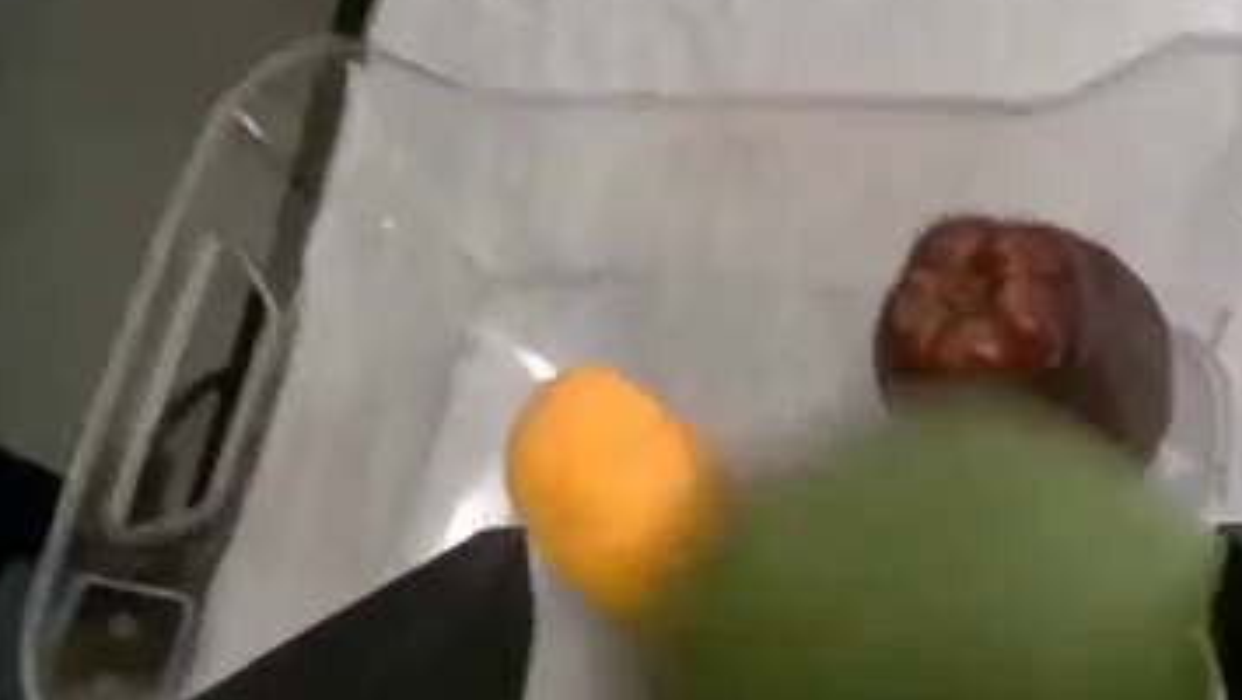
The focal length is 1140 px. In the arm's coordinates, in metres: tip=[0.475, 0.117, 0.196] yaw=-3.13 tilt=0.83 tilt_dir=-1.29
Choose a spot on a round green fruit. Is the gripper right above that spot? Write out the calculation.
Round green fruit: pixel (935, 670)
Where the gripper would land: (883, 599)
Offset right in the image ~ 0.005 m
Offset up in the image ~ -0.008 m
Image right, in the arm's axes = (cos(yaw), sin(yaw)) = (cos(-3.13), sin(-3.13)) = (-1.000, -0.012)
Image up, in the arm's axes = (-sin(yaw), cos(yaw)) = (0.012, -1.000)
Move = offset right * image right + offset up * image up = 0.005 * (-1.000, -0.012) + (-0.008) * (0.012, -1.000) = (-0.005, 0.008) m
New position = tip + move = (0.475, 0.117) + (-0.005, 0.008) = (0.470, 0.125) m
Length of the move = sqrt((-0.005)**2 + 0.008**2) = 0.009 m
Lined up (within 0.02 m)? 0.009 < 0.02, so yes
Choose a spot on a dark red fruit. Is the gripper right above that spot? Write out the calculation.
Dark red fruit: pixel (1030, 320)
Where the gripper would land: (883, 599)
Offset right in the image ~ 0.014 m
Offset up in the image ~ 0.088 m
Image right, in the arm's axes = (cos(yaw), sin(yaw)) = (cos(-3.13), sin(-3.13)) = (-1.000, -0.012)
Image up, in the arm's axes = (-sin(yaw), cos(yaw)) = (0.012, -1.000)
Move = offset right * image right + offset up * image up = 0.014 * (-1.000, -0.012) + 0.088 * (0.012, -1.000) = (-0.013, -0.088) m
New position = tip + move = (0.475, 0.117) + (-0.013, -0.088) = (0.462, 0.029) m
Length of the move = sqrt((-0.013)**2 + (-0.088)**2) = 0.089 m
Lined up (within 0.02 m)? 0.089 >= 0.02, so no
